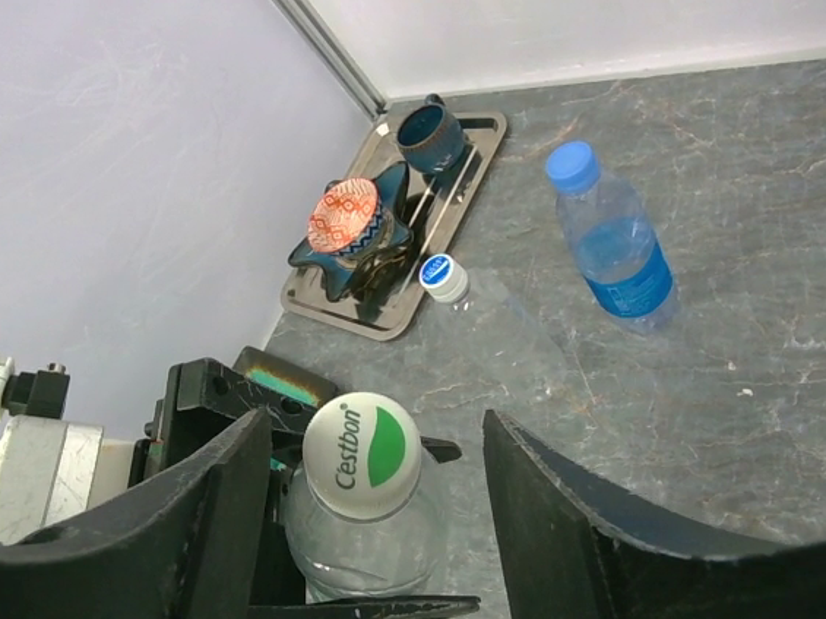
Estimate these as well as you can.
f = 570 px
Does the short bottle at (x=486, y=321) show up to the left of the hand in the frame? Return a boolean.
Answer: False
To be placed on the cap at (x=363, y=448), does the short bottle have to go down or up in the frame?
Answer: Down.
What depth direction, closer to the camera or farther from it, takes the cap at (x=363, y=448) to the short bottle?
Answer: Farther.
